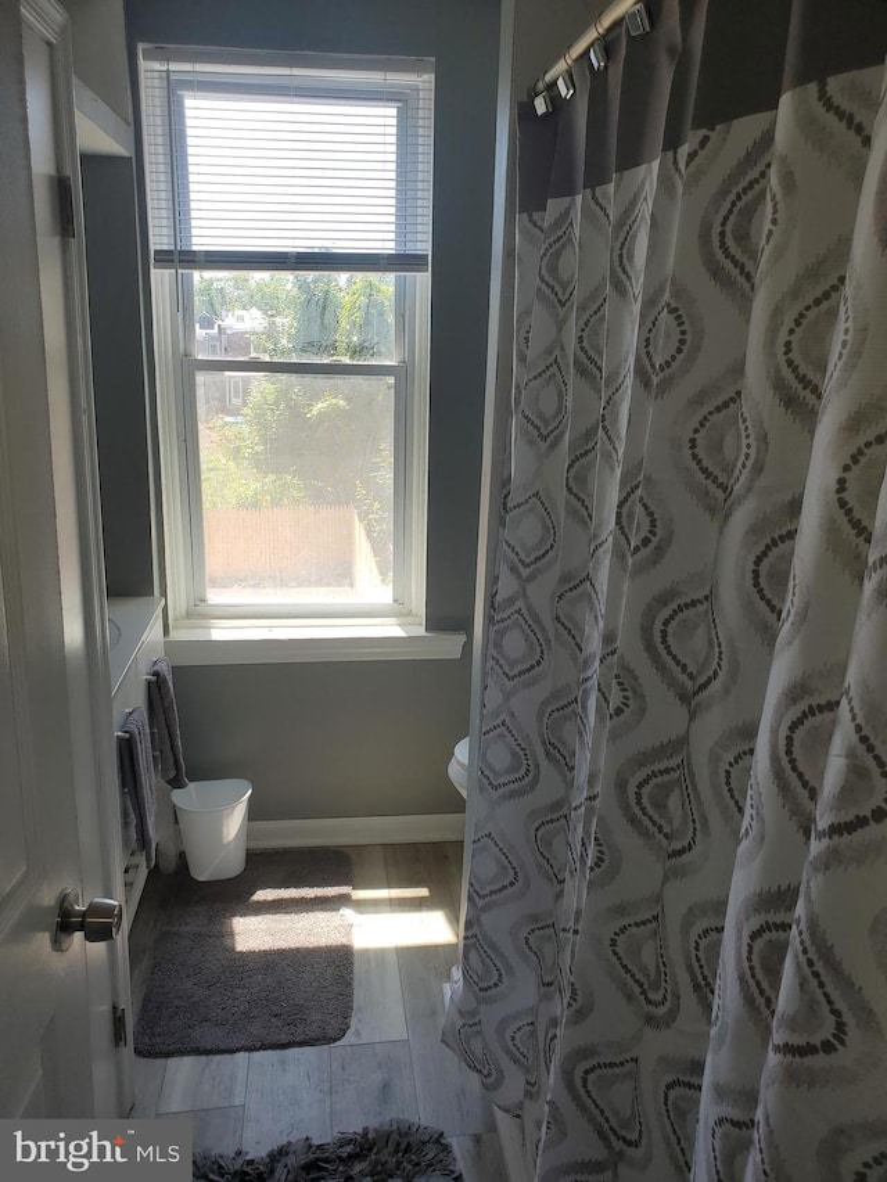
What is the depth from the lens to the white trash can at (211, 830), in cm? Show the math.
Edge pixels: (209, 780), (209, 882)
Actual size across the view ~ 30.7 cm
Size in pixels = 882 - 780 = 102 px
Focal length ~ 880 px
Distance = focal length * actual size / size in pixels = 880 * 30.7 / 102 = 264.9 cm
